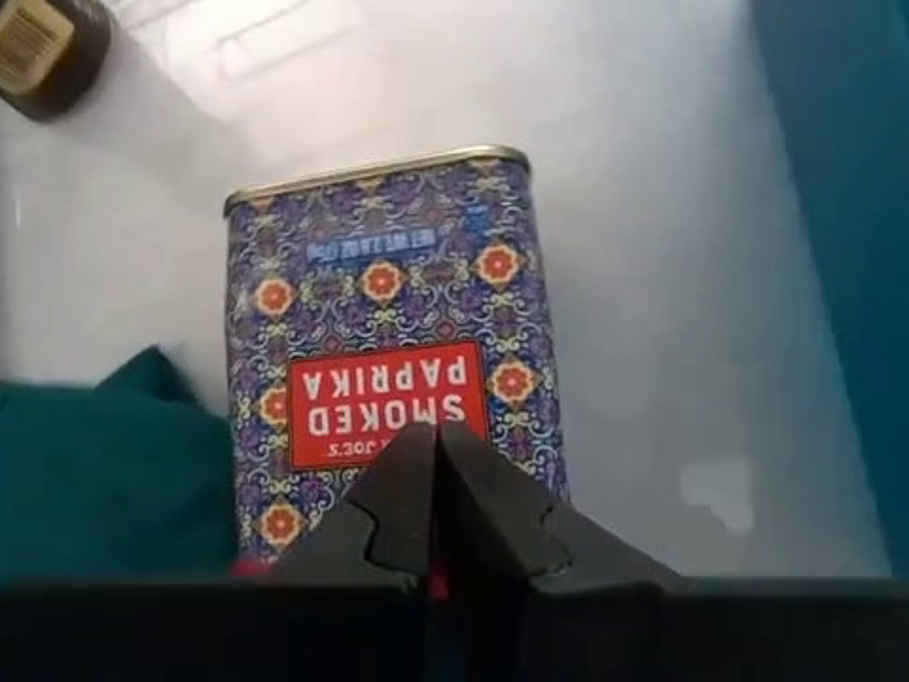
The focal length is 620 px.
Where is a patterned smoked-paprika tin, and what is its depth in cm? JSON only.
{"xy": [387, 311], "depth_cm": 11.2}
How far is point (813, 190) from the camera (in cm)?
13.4
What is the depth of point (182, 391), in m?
0.19
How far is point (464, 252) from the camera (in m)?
0.11
